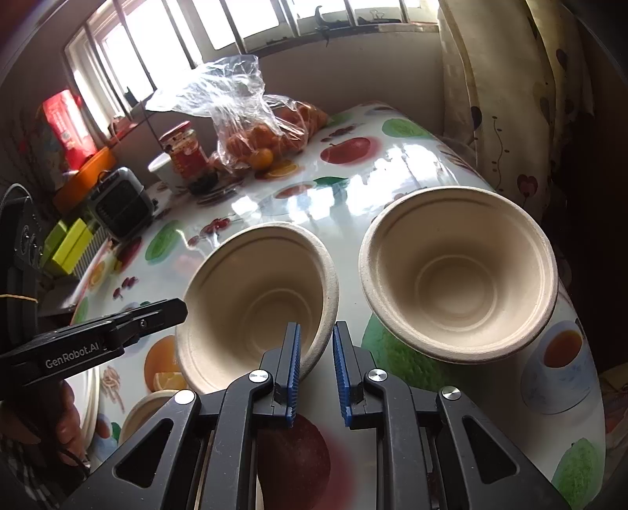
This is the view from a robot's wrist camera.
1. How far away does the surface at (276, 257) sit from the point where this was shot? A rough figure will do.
~19 centimetres
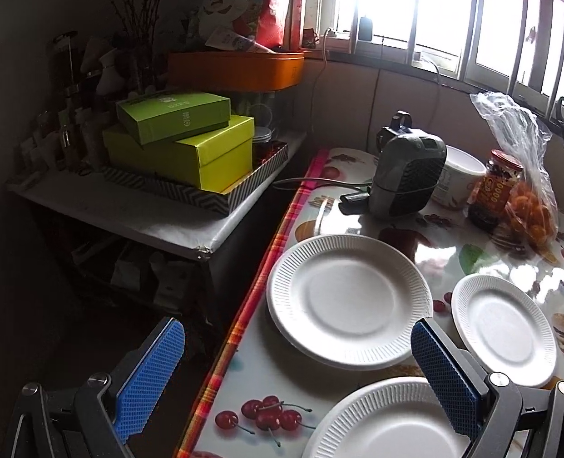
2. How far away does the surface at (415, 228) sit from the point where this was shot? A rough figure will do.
~39 centimetres
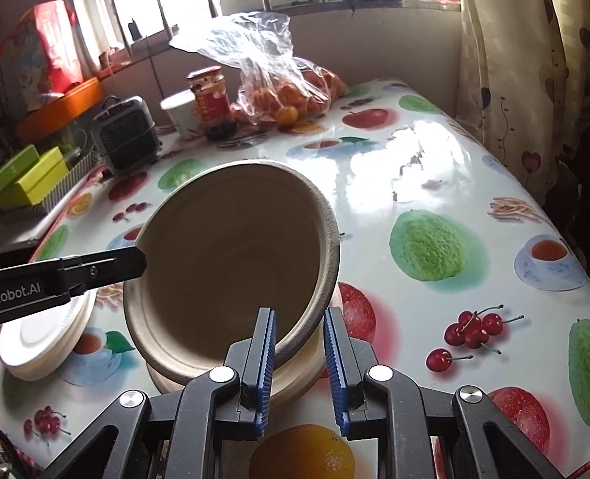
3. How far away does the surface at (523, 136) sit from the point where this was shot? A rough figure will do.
~41 centimetres
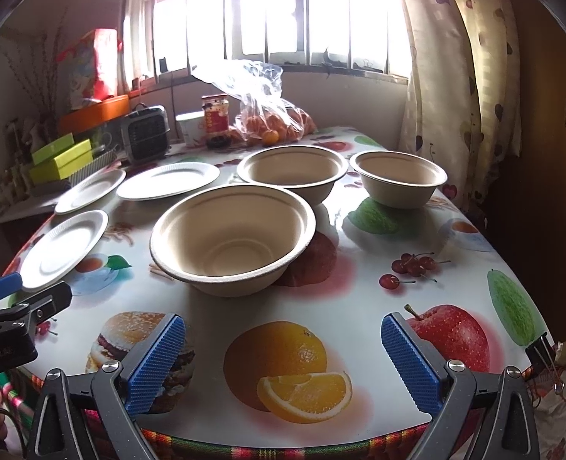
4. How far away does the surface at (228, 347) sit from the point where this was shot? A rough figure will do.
~14 centimetres
